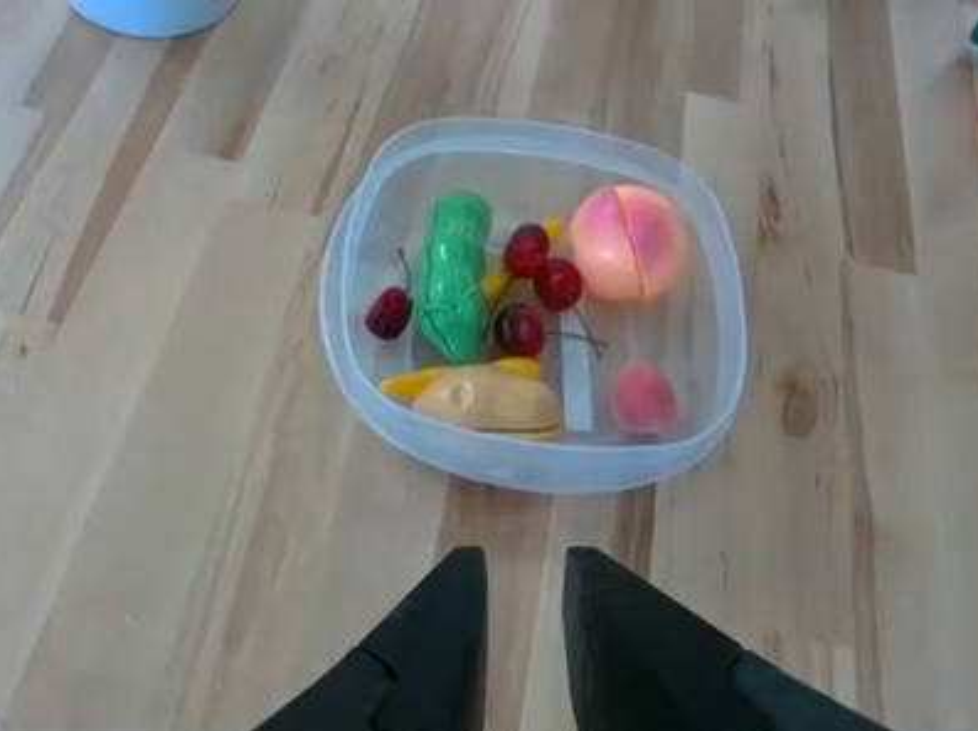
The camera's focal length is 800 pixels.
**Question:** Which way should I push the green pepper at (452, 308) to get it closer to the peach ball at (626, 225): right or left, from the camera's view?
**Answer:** right

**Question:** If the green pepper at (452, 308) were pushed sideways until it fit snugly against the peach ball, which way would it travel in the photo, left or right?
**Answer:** right

